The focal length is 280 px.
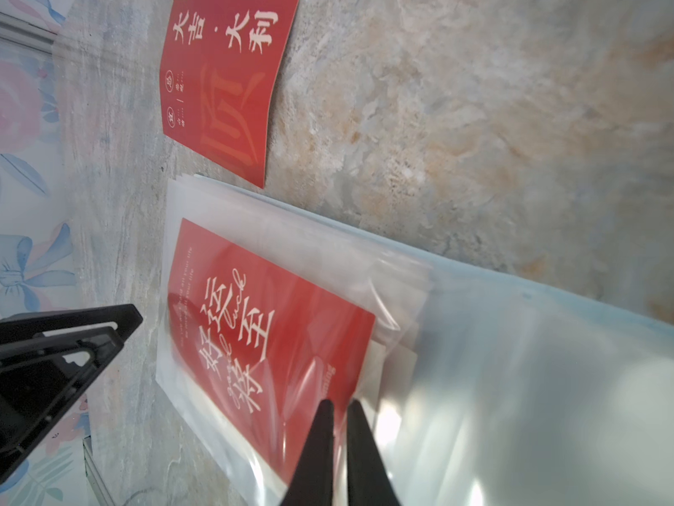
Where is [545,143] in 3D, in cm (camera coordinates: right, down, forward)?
(6.6, -3.2, 8.7)

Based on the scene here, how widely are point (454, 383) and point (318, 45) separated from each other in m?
0.150

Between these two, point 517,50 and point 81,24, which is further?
point 81,24

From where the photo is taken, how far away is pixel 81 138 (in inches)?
16.41

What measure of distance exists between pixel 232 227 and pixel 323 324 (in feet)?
0.250

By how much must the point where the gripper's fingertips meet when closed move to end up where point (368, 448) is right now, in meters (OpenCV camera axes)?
(0.005, -0.005, -0.025)

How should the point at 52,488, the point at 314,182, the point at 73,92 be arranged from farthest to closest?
the point at 52,488 → the point at 73,92 → the point at 314,182

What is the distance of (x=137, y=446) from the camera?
37.2 centimetres

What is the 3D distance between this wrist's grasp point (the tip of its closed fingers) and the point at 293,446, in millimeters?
44

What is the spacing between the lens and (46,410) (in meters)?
0.158

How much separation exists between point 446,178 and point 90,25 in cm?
48.0

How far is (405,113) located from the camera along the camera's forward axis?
0.114 m

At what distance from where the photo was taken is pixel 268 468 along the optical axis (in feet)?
0.444

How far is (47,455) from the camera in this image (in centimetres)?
56.9

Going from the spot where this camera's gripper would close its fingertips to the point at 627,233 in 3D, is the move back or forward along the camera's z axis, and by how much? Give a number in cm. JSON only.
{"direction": "back", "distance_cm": 1.8}

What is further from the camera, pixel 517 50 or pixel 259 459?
pixel 259 459

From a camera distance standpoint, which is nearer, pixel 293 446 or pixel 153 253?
pixel 293 446

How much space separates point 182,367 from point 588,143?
22.8 cm

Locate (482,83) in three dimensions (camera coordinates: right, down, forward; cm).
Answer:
(5.1, -5.5, 9.7)

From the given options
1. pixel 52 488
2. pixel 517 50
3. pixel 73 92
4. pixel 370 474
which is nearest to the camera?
pixel 370 474

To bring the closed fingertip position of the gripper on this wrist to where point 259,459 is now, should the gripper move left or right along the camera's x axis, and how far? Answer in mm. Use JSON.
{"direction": "left", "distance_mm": 41}

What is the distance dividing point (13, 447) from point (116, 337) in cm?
6.5

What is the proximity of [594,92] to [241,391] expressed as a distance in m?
0.176

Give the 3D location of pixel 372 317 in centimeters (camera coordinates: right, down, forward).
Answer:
(1.3, 2.2, 10.3)

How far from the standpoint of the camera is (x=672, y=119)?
0.231ft

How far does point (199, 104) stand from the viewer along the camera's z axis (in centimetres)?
20.3

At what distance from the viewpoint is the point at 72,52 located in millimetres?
411
